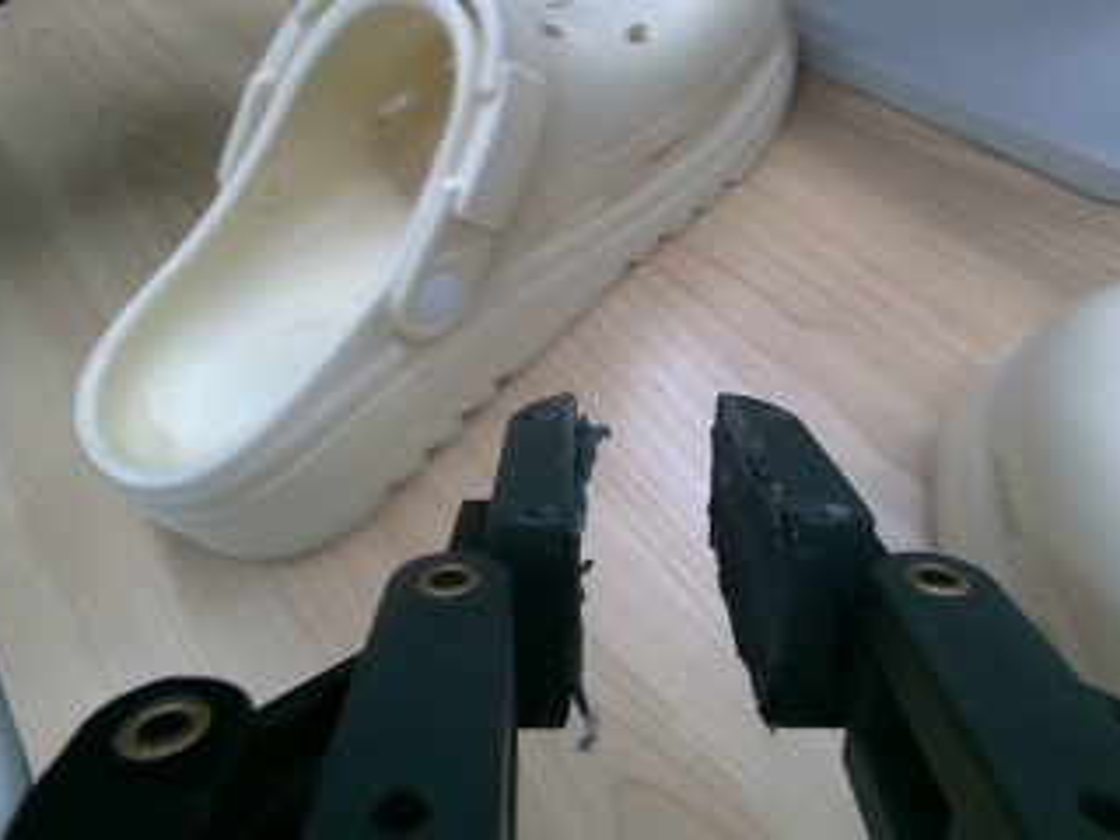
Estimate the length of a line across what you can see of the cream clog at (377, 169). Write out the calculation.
True size ≈ 11.3 cm
Edges: (269, 51), (541, 348)
Size in the image = sqrt((541 - 269)^2 + (348 - 51)^2) = 403 px
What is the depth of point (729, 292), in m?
0.245
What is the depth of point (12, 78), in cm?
38.4
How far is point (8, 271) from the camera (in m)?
0.315
